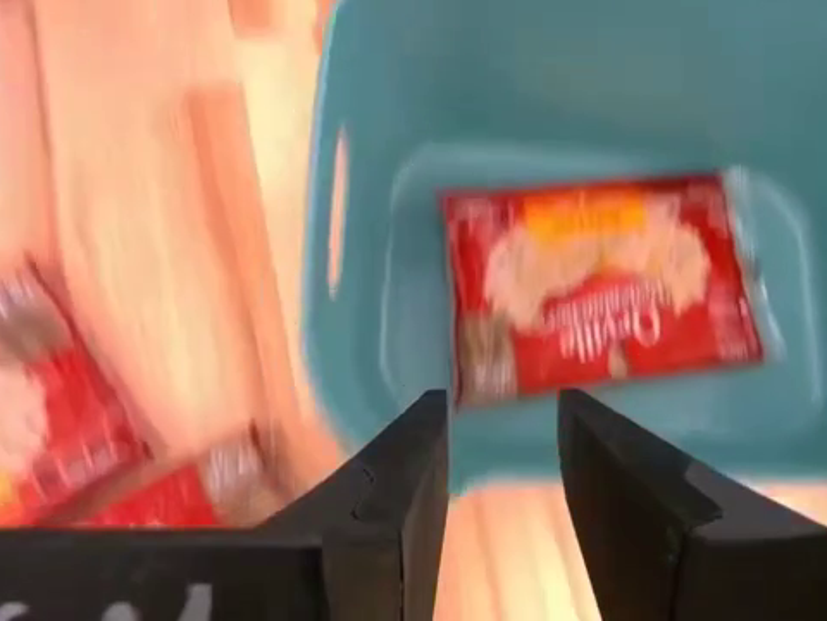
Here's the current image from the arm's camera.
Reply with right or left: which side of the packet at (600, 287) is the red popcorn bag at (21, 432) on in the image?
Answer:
Left.
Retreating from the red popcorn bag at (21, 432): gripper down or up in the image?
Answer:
Up.
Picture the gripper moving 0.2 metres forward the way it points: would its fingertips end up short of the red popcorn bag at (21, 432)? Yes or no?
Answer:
No.
